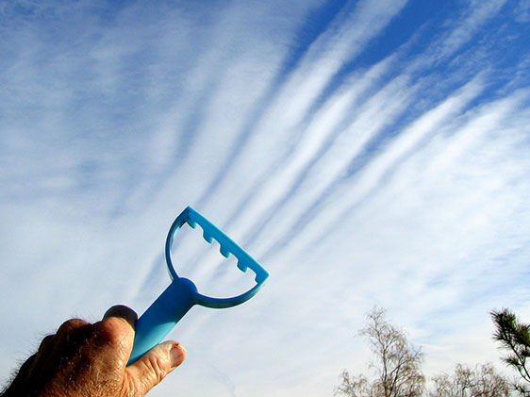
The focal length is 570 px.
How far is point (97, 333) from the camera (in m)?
0.37
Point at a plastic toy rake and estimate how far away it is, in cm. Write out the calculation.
Position in the image: (188, 288)
Edges: (127, 363), (229, 239)
Size in the image = √((229 - 127)² + (363 - 239)²) = 161 px
Real size ≈ 13.0 cm
Distance from the camera = focal length · real size / size in the image = 570 · 13.0 / 161 = 46.0 cm
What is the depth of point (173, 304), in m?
0.45
